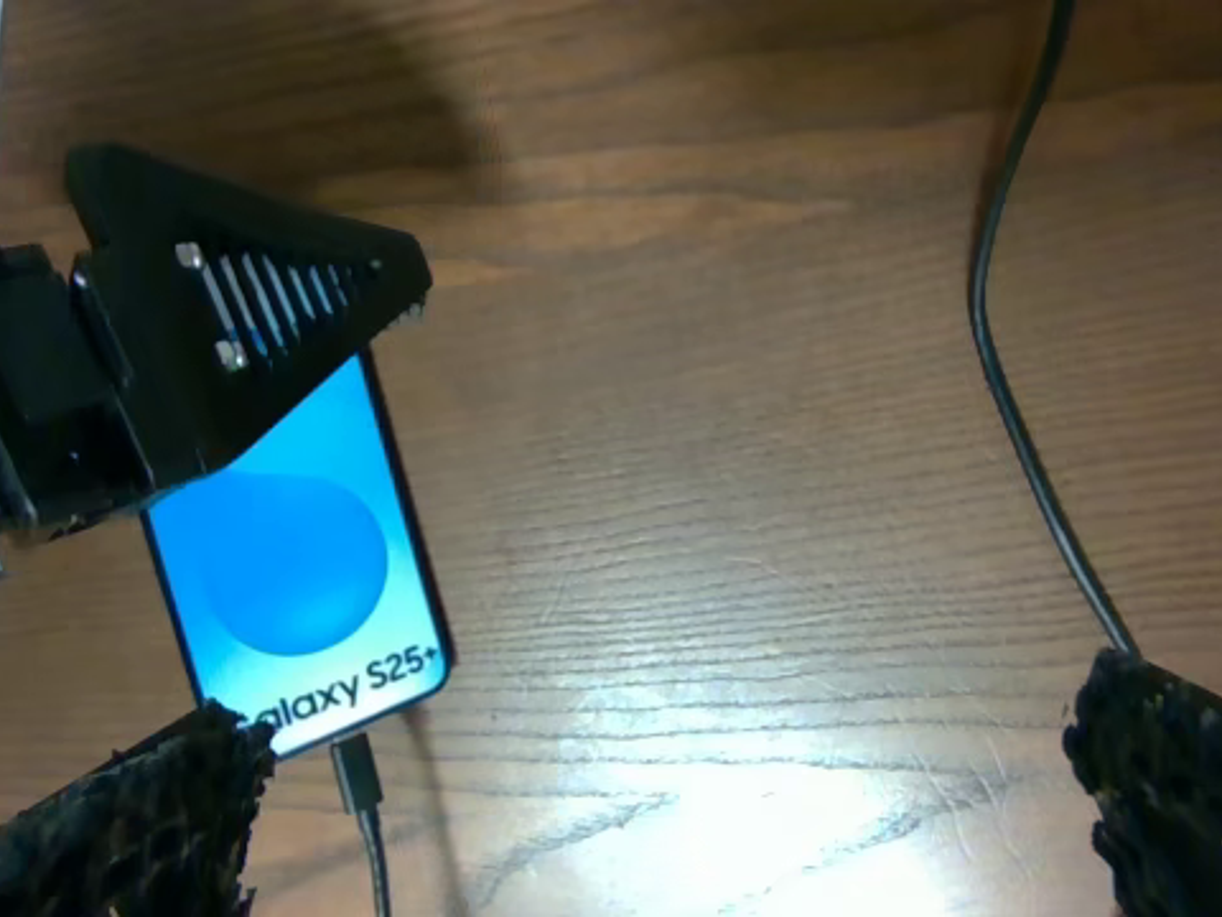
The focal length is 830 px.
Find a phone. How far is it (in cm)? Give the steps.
Location: (291, 561)
Opposite edges: (169, 602), (415, 528)
Size in pixels = √((415 − 169)² + (602 − 528)²) = 257 px
Actual size ≈ 9.1 cm
Depth = focal length × actual size / size in pixels = 830 × 9.1 / 257 = 29.4 cm
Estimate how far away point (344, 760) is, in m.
0.289
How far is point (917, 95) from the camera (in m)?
0.243
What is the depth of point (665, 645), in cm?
27.2
